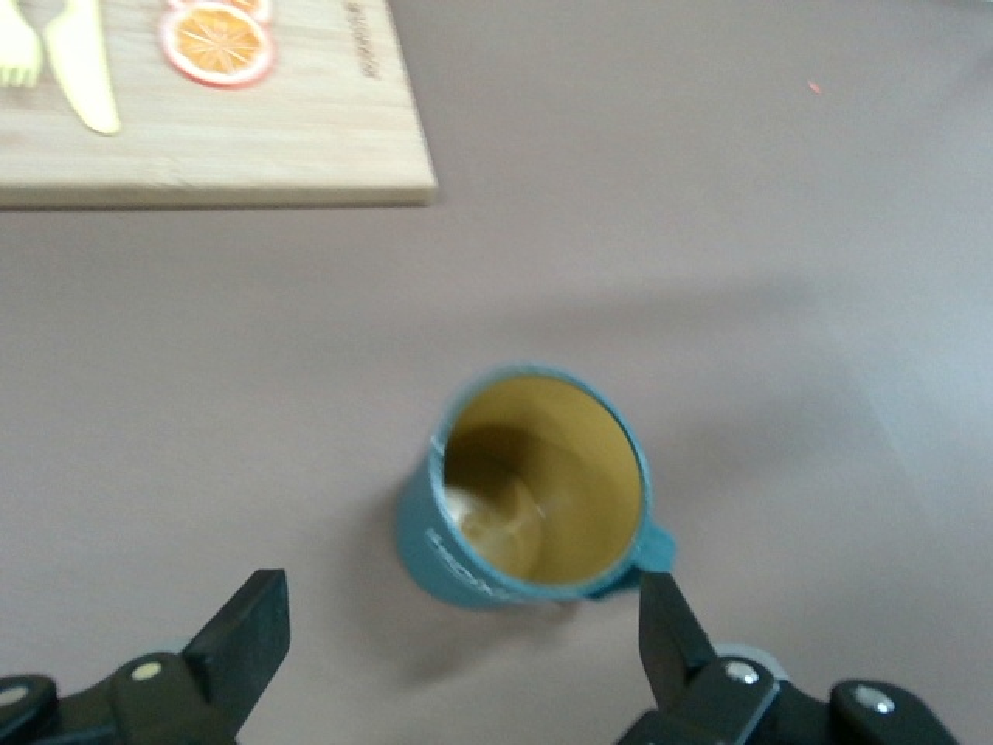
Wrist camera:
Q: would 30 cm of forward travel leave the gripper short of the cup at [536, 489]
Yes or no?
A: no
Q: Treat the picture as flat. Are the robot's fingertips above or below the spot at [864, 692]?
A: above
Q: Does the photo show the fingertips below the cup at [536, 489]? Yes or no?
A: yes
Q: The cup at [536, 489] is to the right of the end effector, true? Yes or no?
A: yes
